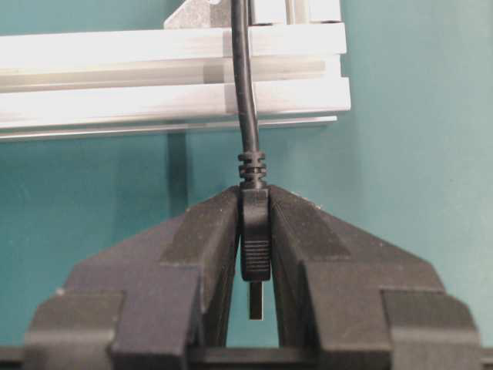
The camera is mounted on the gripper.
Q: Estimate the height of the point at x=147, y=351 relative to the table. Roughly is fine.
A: 13 cm
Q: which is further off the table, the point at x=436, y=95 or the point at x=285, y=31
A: The point at x=285, y=31
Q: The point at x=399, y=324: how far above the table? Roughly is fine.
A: 12 cm
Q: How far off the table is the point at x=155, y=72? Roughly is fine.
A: 2 cm
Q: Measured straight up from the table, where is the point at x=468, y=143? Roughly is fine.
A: 0 cm
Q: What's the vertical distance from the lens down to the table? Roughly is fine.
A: 18 cm
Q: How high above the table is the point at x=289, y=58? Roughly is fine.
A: 2 cm
